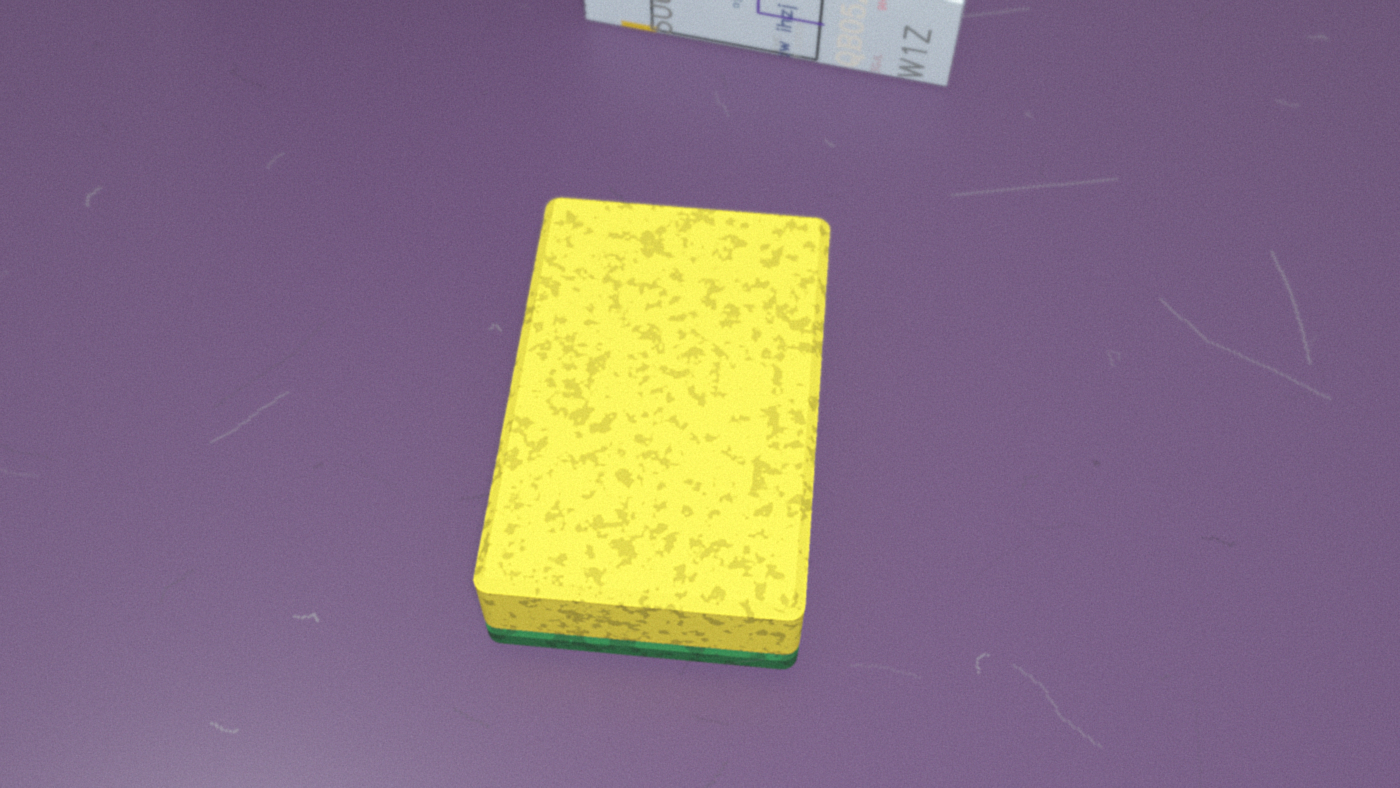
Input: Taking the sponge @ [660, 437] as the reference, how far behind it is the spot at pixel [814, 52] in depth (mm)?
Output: 81
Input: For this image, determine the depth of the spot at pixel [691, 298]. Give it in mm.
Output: 293
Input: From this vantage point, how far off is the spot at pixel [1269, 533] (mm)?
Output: 294
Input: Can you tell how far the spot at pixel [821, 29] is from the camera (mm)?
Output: 351
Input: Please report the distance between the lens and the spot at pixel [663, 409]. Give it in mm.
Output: 279
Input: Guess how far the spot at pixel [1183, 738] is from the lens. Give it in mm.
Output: 271
